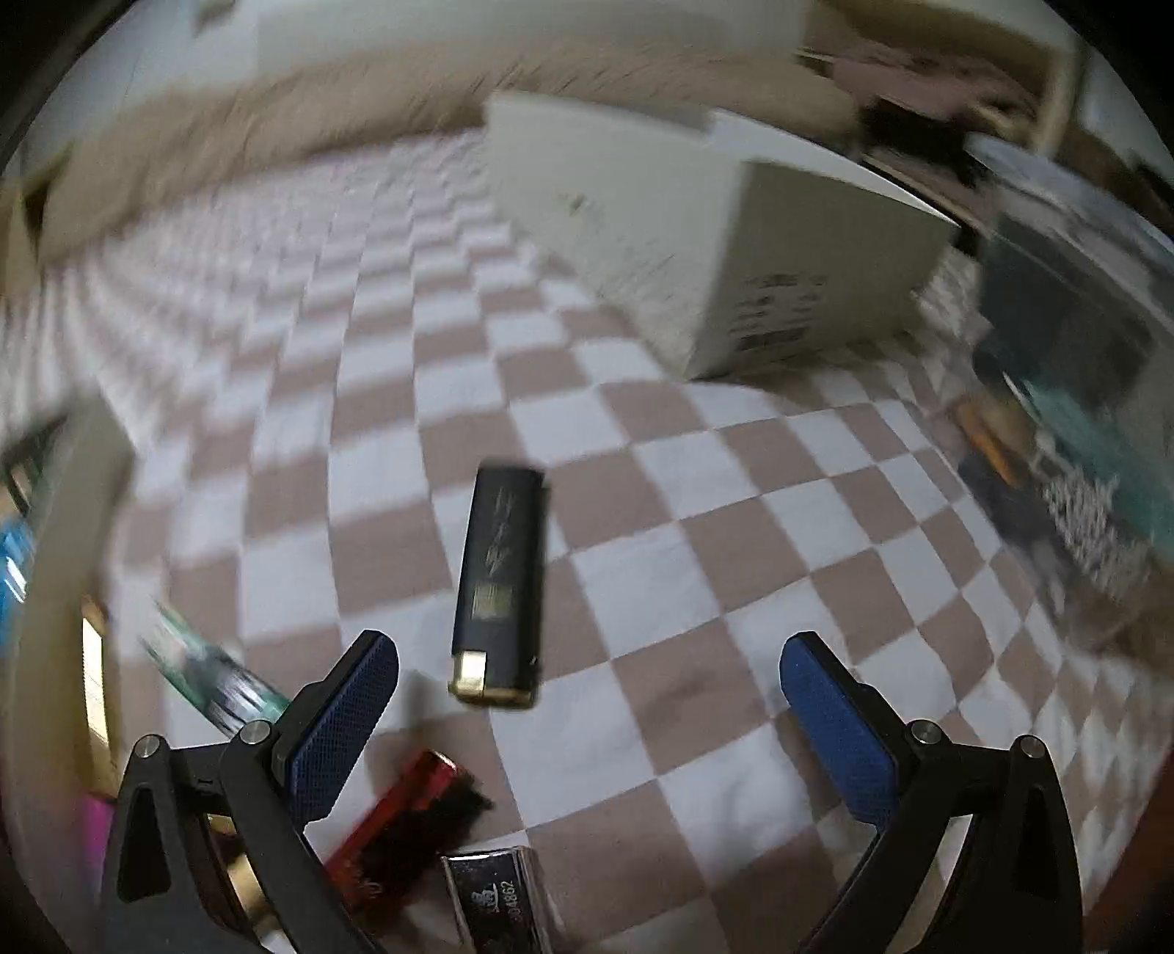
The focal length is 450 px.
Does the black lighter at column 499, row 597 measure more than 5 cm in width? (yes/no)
No

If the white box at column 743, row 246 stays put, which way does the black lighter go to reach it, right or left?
Right

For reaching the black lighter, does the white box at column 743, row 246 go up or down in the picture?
Down

